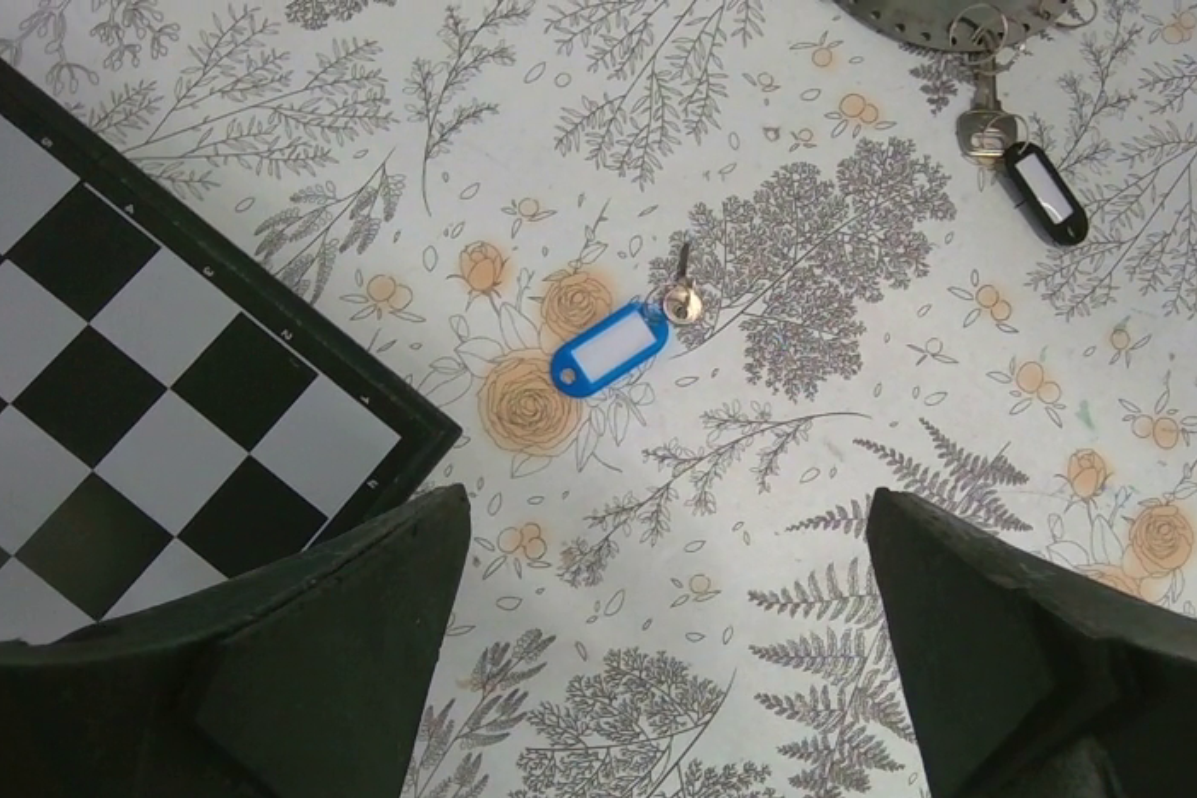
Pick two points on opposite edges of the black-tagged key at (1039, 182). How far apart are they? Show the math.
Actual span ≈ 4.8 cm
Edges: (1013, 143), (1078, 241)
Span in pixels = √((1078 − 1013)² + (241 − 143)²) = 118 px
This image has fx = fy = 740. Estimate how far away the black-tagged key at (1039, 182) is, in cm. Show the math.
Depth = focal length × actual span / span in pixels = 740 × 4.8 / 118 = 30.1 cm
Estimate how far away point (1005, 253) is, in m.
0.299
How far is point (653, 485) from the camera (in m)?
0.277
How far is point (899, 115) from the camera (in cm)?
30.3
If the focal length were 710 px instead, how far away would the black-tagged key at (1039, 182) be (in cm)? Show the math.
Depth = focal length × actual span / span in pixels = 710 × 4.8 / 118 = 28.9 cm
